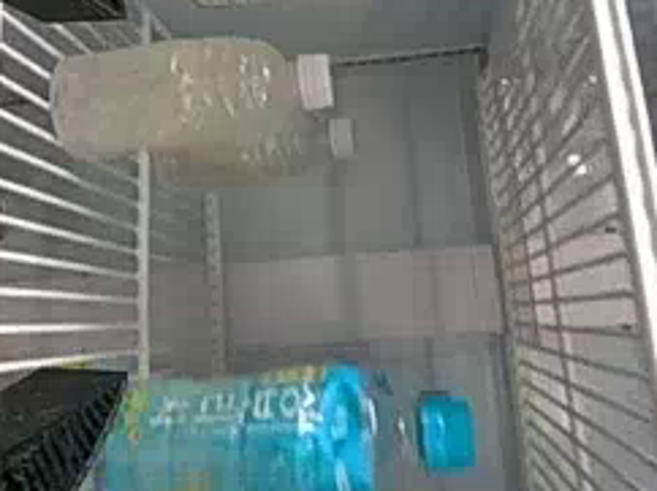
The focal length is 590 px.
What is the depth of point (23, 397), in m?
0.150
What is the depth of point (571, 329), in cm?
33.9
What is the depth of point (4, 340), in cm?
28.7
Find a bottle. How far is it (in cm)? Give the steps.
Pixel: (196, 96)
Edges: (52, 101), (332, 95)
Size in the image = √((332 - 52)² + (101 - 95)²) = 280 px
Actual size ≈ 15.7 cm
Distance = focal length × actual size / size in the image = 590 × 15.7 / 280 = 33.1 cm
